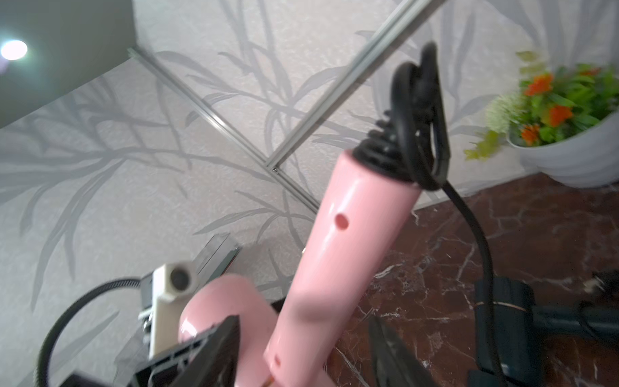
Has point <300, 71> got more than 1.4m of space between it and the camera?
no
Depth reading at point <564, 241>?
about 0.360m
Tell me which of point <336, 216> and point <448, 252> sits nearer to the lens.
point <336, 216>
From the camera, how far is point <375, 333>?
about 0.087m
